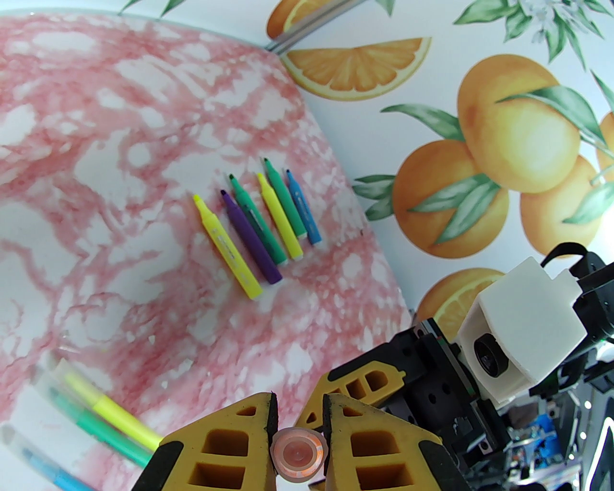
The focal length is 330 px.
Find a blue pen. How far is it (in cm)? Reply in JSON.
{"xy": [297, 195], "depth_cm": 45.8}
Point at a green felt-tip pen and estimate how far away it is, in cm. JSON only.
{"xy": [86, 420], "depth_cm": 14.6}
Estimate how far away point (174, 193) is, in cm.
29.4
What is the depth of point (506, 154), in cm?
55.2
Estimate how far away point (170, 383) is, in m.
0.22
